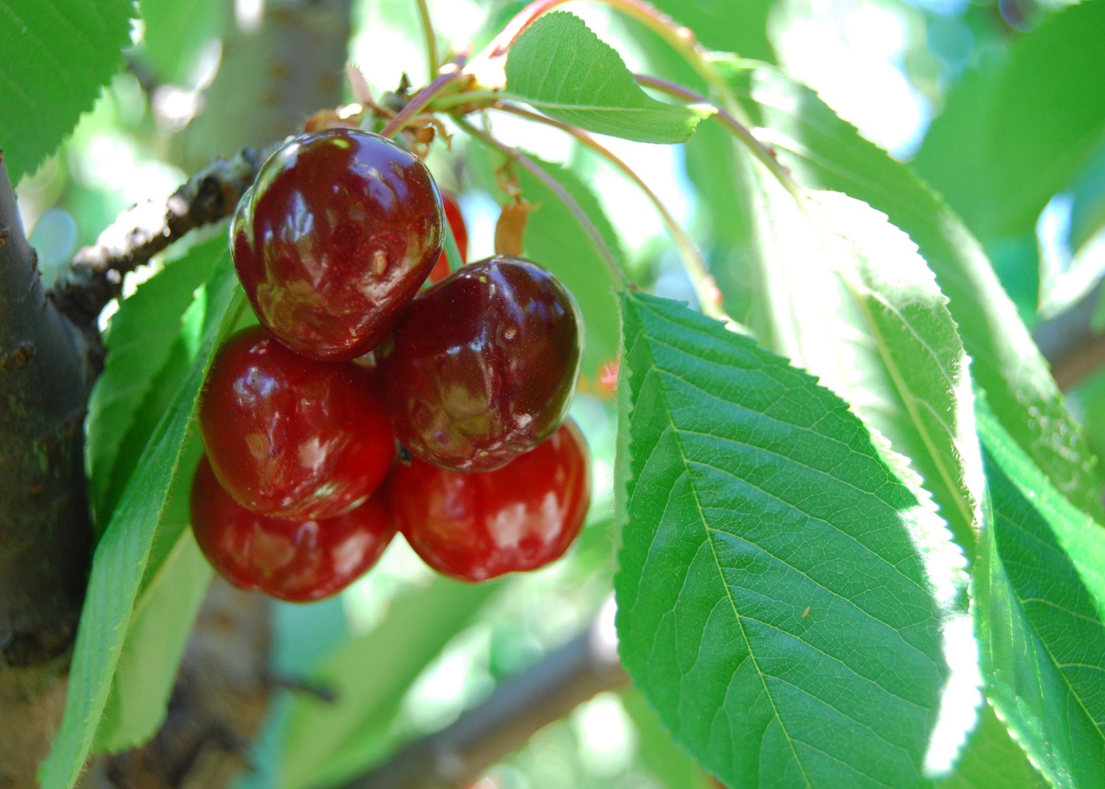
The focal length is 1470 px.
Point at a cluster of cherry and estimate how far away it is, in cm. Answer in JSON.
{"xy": [383, 387], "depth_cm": 18.0}
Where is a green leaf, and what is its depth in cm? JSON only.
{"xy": [130, 549], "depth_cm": 15.9}
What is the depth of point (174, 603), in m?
0.196
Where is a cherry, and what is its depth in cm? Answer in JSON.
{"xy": [337, 239], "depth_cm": 15.8}
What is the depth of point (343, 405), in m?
0.174
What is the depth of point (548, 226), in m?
0.237
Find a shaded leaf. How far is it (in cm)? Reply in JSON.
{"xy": [143, 370], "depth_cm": 19.4}
